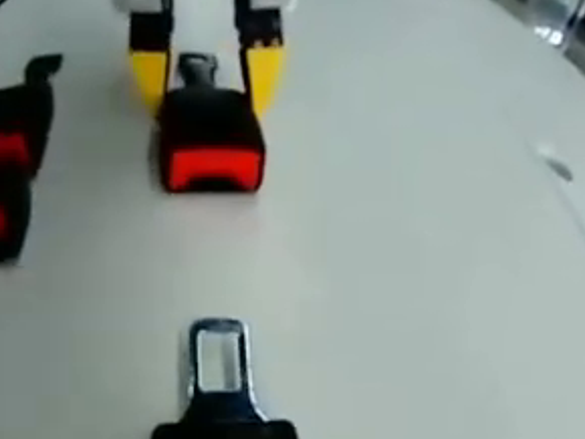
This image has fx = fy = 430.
Looking at the spot at pixel x=9, y=83 and the spot at pixel x=307, y=65, what sits nearer the lens is the spot at pixel x=9, y=83.
The camera's distance to the spot at pixel x=489, y=63 comes out to fifty-four centimetres.
The distance from the camera to the spot at pixel x=220, y=351 is sixteen centimetres.
